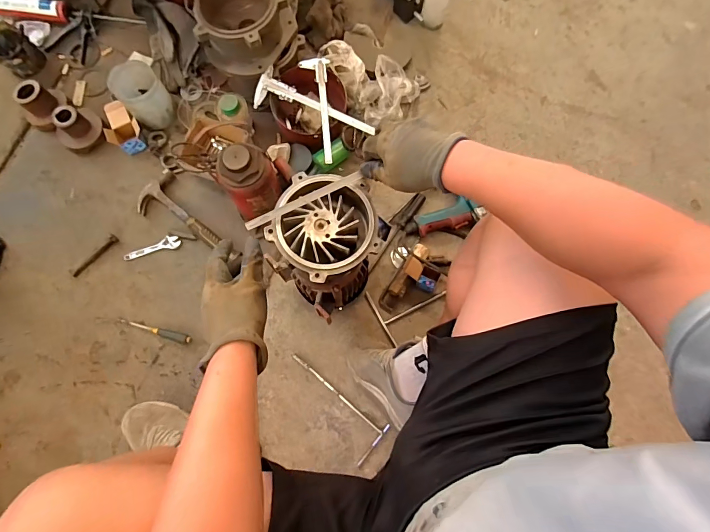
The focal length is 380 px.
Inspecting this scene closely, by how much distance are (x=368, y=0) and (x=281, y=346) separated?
1136 mm

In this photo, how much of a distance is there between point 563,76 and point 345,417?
1245 mm

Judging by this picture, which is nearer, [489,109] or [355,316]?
[355,316]

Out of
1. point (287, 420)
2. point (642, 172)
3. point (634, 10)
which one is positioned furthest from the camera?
point (634, 10)

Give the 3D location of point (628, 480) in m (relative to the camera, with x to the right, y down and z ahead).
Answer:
(0.176, 0.138, 0.245)

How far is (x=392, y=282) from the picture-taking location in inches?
38.81

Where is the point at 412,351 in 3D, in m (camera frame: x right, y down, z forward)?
(0.117, 0.174, 0.775)

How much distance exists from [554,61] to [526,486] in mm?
1365

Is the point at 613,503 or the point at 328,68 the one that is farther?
the point at 328,68

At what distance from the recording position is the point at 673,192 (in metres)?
1.136

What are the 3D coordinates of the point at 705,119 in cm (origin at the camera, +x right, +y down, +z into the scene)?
(109.5, -45.9, 119.7)

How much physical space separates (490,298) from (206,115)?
3.157 ft

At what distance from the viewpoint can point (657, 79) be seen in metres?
1.279

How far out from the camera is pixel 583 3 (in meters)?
1.331

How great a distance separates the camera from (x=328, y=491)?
49.5 cm

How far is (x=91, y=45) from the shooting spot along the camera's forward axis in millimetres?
1161

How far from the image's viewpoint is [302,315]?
980 mm

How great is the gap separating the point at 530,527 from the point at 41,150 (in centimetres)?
140.1

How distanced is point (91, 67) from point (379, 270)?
42.02 inches

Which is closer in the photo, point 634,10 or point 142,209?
point 142,209

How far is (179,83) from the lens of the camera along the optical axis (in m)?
1.101

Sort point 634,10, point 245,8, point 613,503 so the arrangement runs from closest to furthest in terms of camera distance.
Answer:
point 613,503, point 245,8, point 634,10

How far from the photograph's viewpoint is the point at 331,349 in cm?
96.0
